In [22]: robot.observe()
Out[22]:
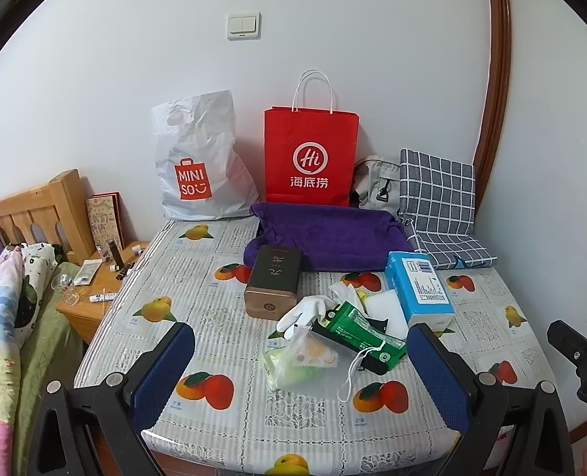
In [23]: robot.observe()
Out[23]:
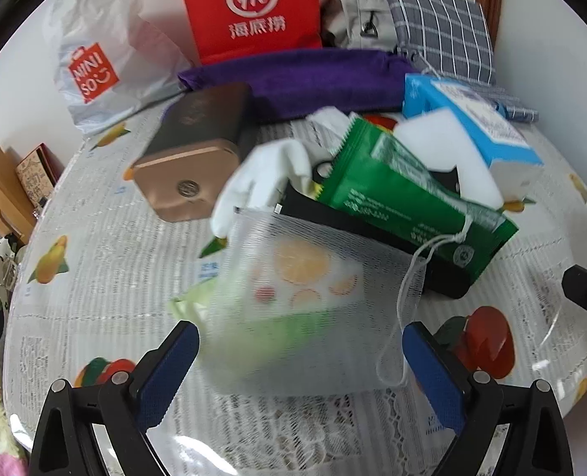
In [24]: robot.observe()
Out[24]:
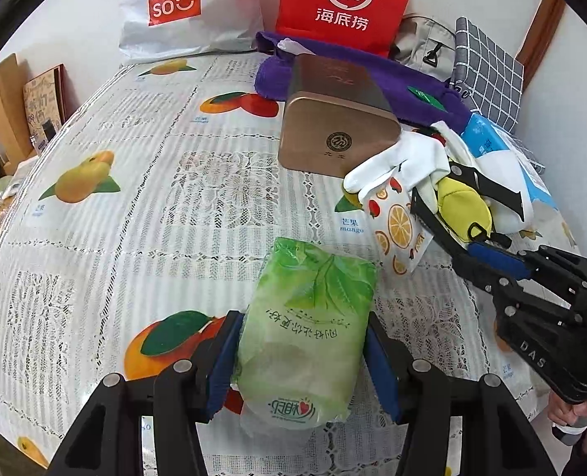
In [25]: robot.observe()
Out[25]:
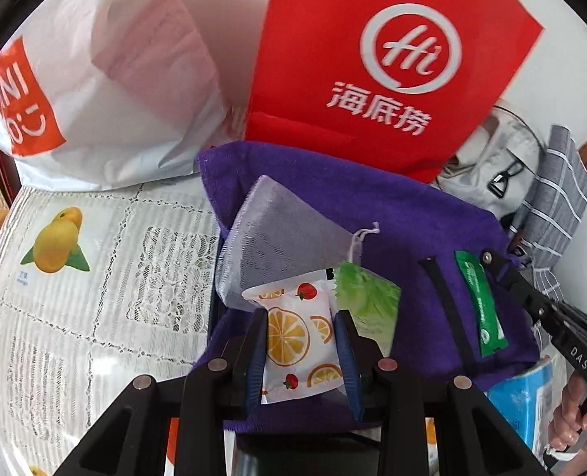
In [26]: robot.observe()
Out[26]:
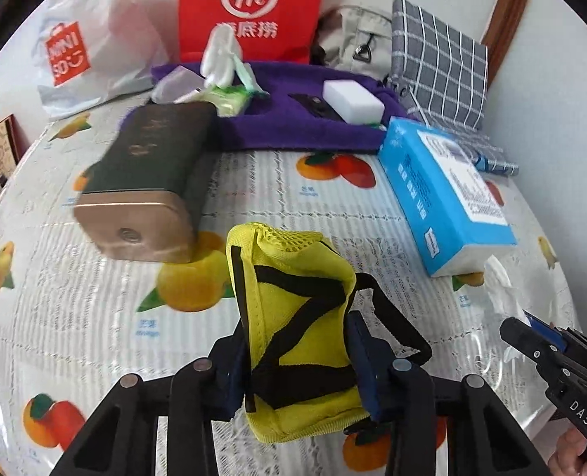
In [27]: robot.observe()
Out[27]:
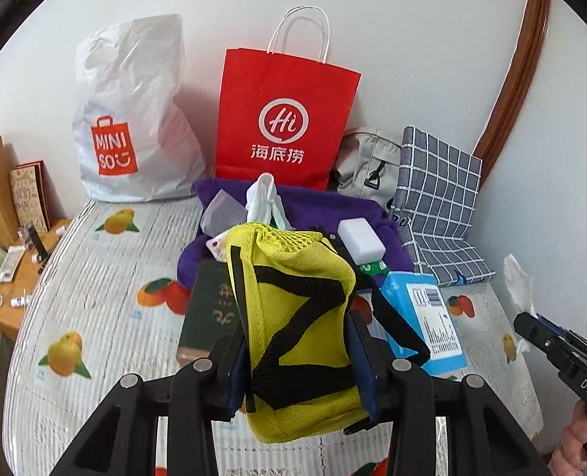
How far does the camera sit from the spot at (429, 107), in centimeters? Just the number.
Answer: 51.4
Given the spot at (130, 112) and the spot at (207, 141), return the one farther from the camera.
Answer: spot at (207, 141)
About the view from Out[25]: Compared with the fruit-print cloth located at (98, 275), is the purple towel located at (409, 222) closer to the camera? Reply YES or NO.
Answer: NO.
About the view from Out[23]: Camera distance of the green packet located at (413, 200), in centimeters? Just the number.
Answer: 11.8
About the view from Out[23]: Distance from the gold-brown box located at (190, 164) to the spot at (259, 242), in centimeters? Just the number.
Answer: 7.8
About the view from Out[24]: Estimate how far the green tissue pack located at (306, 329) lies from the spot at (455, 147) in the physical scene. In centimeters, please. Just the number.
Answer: 20.2
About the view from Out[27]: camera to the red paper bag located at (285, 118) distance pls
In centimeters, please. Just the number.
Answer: 40.0
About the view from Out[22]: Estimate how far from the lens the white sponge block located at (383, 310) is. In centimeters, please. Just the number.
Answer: 34.8
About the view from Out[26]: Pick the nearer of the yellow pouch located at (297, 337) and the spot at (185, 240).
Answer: yellow pouch located at (297, 337)
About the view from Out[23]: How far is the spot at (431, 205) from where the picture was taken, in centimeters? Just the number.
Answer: 11.7
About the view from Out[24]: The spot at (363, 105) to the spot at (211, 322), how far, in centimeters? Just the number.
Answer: 16.2
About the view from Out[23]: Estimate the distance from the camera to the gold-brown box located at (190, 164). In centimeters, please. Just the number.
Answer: 15.0
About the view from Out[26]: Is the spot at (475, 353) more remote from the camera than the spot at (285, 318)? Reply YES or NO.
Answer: YES.
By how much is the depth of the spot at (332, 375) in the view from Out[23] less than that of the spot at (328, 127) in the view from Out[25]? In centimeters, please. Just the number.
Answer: 9.5
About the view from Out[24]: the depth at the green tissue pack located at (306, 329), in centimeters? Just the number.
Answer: 9.5
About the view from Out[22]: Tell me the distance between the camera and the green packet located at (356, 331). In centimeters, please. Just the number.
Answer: 32.3
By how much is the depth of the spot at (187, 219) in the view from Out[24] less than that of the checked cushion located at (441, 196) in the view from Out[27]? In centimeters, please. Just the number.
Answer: 32.4
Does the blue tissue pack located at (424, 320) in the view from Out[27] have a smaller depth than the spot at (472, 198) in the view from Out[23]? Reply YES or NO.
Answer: NO.
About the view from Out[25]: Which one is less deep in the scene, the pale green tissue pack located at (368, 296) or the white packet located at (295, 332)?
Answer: white packet
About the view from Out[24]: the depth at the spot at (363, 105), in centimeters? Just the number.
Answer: 15.0
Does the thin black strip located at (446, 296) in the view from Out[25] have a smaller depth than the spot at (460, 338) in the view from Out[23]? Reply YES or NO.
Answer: NO.
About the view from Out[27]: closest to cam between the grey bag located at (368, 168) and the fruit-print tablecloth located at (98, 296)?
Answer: fruit-print tablecloth
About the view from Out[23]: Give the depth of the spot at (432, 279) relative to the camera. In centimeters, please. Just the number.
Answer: 13.3
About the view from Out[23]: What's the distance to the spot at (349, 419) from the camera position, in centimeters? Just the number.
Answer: 10.7
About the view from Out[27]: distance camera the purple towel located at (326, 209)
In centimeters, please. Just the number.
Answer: 49.2
